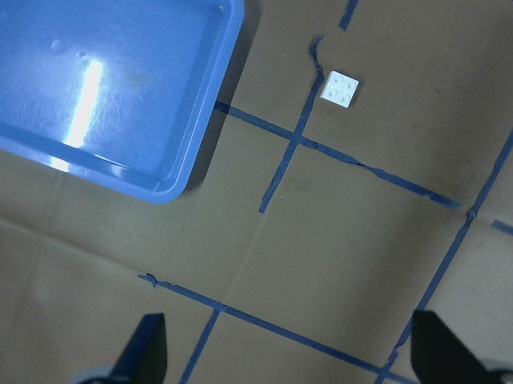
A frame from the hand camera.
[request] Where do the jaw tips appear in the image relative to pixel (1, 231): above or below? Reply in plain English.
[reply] The jaw tips appear below pixel (1, 231) in the image.
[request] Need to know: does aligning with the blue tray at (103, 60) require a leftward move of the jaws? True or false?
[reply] True
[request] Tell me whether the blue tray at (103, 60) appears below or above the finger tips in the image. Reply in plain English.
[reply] The blue tray at (103, 60) appears above the finger tips in the image.
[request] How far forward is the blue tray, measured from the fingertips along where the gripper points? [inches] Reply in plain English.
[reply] Around 12.9 in forward.
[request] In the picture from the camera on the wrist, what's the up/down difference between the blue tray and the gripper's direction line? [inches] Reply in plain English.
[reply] 6.4 in up.
